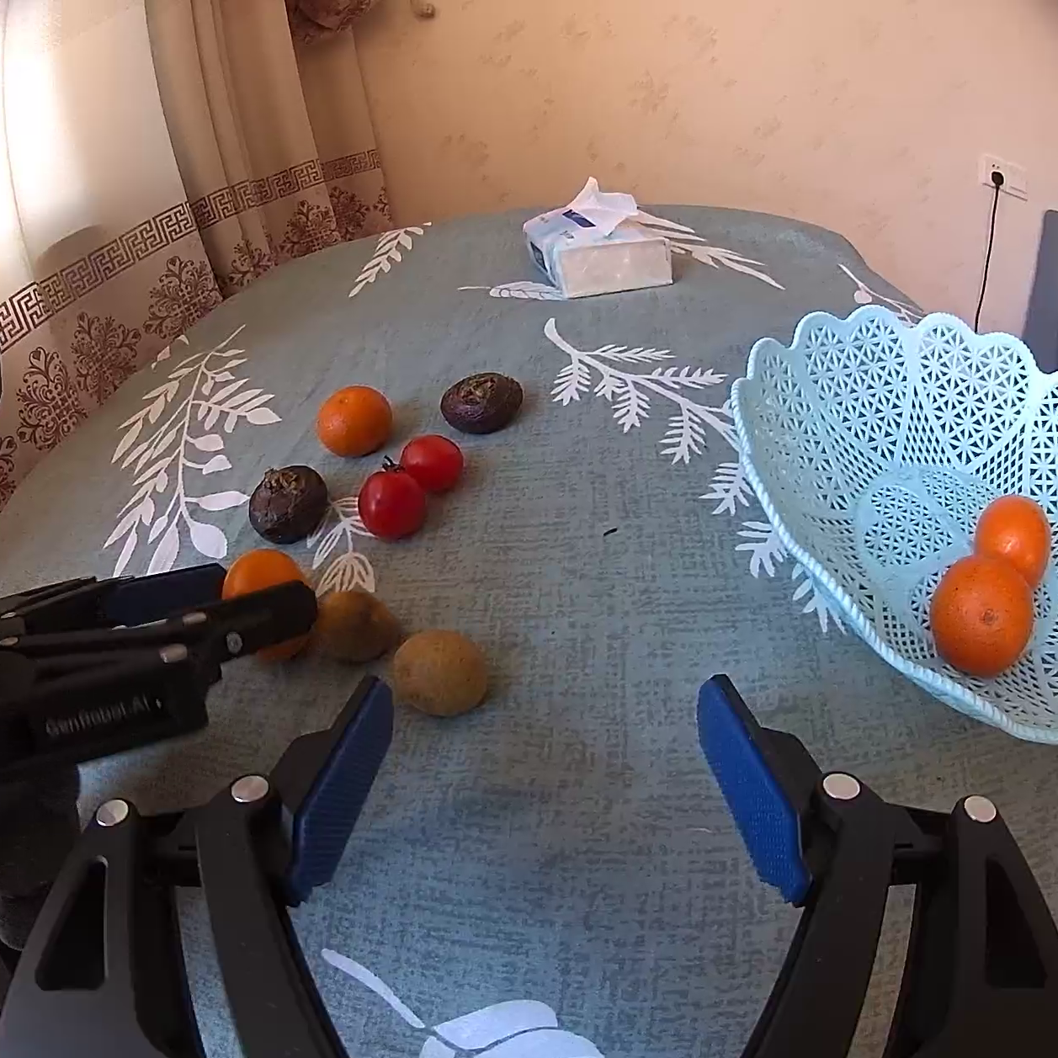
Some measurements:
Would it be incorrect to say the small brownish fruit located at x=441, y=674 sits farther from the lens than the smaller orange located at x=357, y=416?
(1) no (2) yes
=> (2) yes
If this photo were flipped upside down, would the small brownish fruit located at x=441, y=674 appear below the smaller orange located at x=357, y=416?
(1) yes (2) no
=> (2) no
